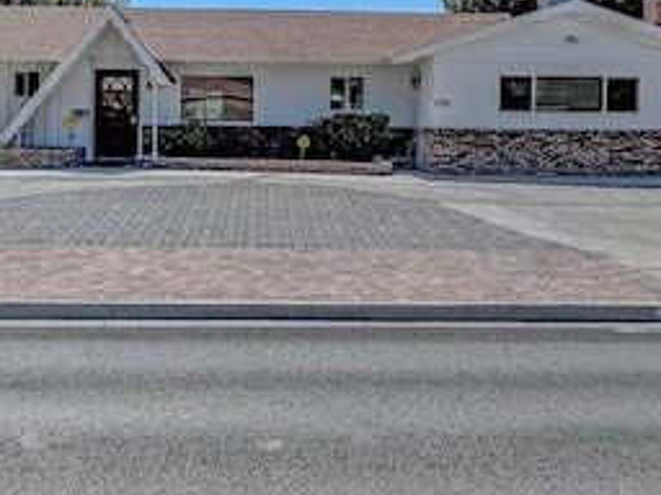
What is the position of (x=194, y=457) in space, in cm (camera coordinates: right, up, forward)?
(-71, -108, 500)

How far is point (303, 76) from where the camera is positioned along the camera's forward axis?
2617cm

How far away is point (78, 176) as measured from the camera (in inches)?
789

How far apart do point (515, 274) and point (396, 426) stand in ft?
16.0

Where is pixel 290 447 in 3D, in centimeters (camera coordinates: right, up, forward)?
(-23, -105, 521)

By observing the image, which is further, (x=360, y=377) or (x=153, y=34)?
(x=153, y=34)

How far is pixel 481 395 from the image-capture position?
20.7 feet

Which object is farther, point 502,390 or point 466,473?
point 502,390

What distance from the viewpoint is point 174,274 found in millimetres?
9564

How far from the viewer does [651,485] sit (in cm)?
493

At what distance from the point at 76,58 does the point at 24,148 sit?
261cm

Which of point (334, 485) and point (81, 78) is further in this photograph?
point (81, 78)

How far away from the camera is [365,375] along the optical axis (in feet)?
21.9

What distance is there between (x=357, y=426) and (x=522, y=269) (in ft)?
17.5

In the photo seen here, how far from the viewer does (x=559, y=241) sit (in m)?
12.7

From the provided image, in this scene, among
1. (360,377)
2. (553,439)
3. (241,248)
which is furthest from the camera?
(241,248)

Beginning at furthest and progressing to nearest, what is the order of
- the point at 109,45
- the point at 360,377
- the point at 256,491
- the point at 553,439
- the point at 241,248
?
the point at 109,45
the point at 241,248
the point at 360,377
the point at 553,439
the point at 256,491

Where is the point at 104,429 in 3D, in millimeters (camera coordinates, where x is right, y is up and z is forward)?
(-1274, -1015, 5349)

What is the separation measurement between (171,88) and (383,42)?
6.35 m

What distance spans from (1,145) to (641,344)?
18.5m

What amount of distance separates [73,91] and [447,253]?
15523 millimetres

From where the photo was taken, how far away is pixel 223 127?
2563 cm

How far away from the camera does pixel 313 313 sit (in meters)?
8.45
